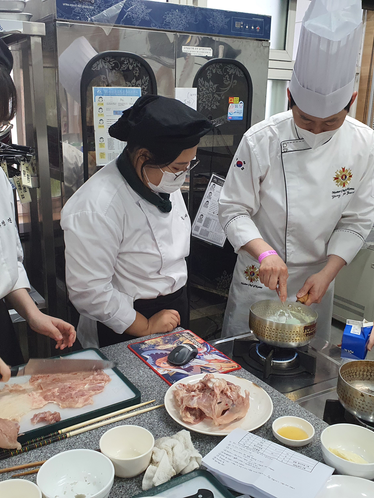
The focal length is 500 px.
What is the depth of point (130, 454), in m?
0.945
